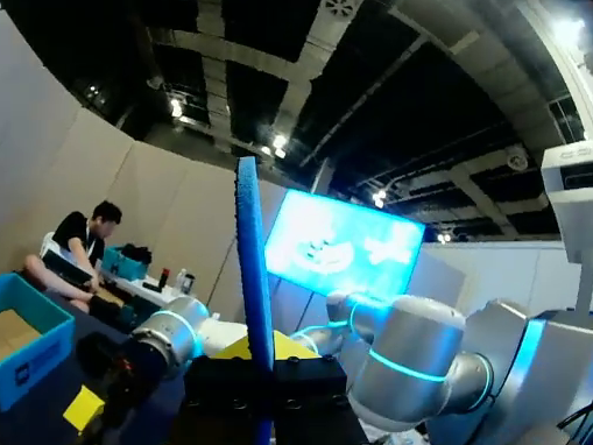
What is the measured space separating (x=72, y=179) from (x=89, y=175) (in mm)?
199

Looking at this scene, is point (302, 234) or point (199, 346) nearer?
point (199, 346)

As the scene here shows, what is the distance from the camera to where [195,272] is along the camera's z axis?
203.5 centimetres

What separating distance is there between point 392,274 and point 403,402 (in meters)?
1.279

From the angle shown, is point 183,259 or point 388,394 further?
point 183,259

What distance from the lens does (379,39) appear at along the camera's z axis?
2768mm

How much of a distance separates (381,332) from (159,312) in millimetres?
356

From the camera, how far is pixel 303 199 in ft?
5.860

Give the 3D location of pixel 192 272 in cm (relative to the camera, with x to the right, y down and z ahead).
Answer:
(-92.2, 43.9, 203.4)

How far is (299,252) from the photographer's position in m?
1.708

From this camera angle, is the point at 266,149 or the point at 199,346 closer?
the point at 199,346

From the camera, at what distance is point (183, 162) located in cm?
223.9

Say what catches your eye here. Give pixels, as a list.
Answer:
- insole (251,255)

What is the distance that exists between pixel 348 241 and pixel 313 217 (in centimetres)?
30.5

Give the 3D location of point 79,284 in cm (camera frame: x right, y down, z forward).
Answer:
(-132.1, 36.7, 104.1)

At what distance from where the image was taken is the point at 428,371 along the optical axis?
0.725ft

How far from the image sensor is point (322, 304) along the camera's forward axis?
2068mm

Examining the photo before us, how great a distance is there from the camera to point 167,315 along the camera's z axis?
0.348 m
